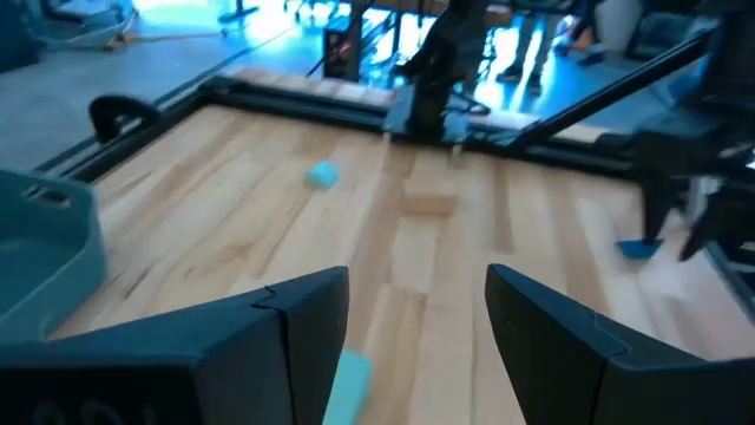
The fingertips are 7.8 inches off the table.
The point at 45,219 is 1.5 inches above the table.
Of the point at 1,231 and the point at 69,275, the point at 1,231 is lower.
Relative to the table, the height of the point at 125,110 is 1.2 inches.
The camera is 11.1 inches above the table.
